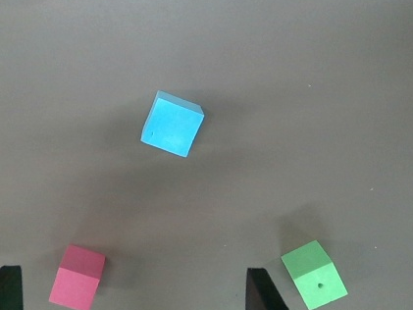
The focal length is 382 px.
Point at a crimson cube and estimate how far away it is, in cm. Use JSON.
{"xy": [79, 278], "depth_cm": 52.6}
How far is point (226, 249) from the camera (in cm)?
58.0
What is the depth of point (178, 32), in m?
0.496
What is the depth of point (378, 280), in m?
0.596
